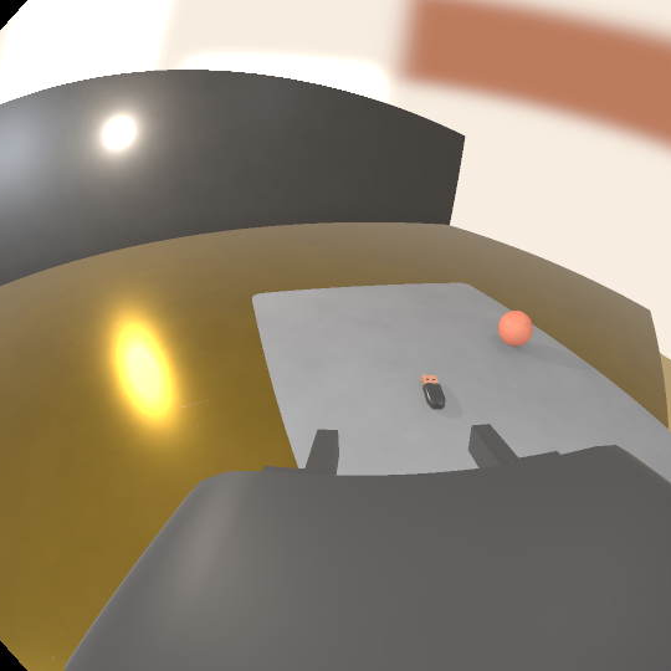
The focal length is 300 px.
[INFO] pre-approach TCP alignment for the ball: right by 0.138m and up by 0.025m
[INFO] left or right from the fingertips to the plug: right
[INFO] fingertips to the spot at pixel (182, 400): 0.159m
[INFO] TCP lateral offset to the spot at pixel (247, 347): left by 0.121m
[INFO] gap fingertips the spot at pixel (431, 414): 0.088m
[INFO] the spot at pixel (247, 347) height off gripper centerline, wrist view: up by 0.013m
